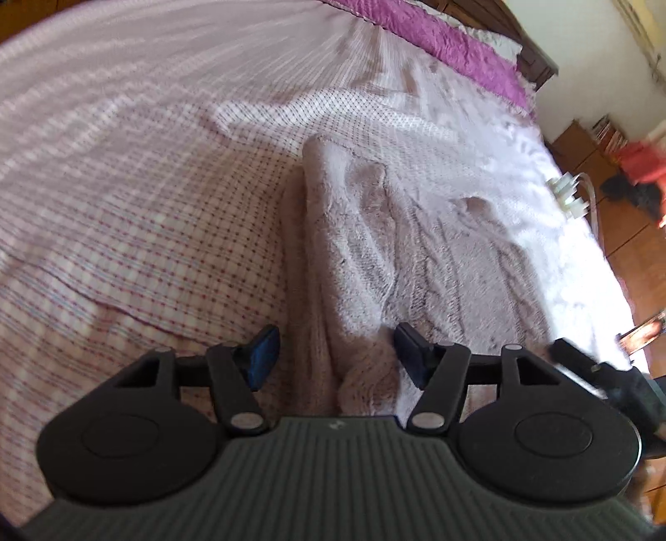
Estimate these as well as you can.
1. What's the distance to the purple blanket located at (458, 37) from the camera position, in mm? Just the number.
1275
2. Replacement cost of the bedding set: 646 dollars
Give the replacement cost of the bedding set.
646 dollars
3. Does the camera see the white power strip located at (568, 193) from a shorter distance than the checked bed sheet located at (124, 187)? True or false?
false
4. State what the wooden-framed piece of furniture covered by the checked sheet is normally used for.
It is a bed, normally used for sleeping or resting.
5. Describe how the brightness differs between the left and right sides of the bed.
The right side of the bed is much brighter and looks washed out, while the left side is dimmer.
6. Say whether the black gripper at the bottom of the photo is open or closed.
The gripper is open, with its two fingers spread apart.
